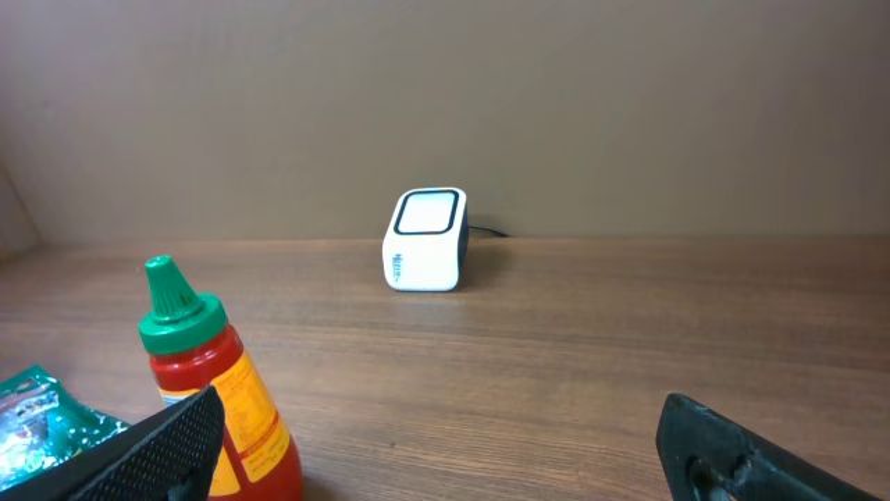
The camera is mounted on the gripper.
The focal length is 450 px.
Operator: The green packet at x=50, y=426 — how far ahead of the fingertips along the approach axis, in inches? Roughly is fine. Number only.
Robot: 7
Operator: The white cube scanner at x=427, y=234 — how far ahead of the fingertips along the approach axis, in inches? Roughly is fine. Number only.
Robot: 16
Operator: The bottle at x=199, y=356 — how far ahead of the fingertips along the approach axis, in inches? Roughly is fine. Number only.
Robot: 4
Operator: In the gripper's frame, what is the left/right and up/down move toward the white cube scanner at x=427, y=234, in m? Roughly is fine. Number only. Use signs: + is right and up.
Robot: [-0.02, -0.13]
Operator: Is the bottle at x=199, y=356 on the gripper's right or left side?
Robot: left
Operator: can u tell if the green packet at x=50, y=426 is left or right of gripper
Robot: left
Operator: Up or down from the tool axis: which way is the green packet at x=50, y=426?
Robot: down
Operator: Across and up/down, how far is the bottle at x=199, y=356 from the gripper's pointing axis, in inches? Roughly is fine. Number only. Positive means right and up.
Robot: [-5, -3]
